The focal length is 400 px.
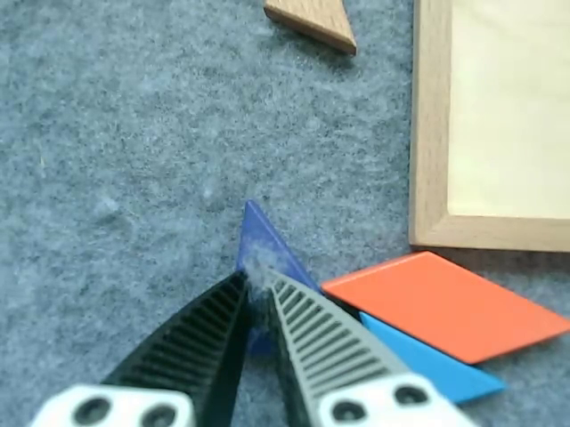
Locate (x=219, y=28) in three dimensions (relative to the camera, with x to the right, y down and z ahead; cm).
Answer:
(-2.3, -6.3, 13.8)

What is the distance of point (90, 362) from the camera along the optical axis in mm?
133

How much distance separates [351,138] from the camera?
0.132 m

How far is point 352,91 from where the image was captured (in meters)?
0.133

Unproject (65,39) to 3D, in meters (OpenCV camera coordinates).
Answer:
(-0.078, -0.061, 0.142)

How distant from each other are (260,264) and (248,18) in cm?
8.4

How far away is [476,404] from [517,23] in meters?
0.121

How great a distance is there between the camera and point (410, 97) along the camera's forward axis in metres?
0.132

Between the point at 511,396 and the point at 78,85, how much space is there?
17.4cm

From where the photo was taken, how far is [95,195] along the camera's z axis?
0.449 feet

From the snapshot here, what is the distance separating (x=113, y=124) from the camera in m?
0.138

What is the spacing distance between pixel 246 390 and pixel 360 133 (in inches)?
3.58

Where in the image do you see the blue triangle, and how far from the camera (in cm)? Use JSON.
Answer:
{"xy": [267, 257], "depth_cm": 12.3}

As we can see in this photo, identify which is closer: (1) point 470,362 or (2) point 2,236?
(1) point 470,362

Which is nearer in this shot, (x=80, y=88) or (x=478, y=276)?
(x=478, y=276)

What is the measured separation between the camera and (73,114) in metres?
0.140

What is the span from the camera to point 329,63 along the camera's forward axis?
134mm
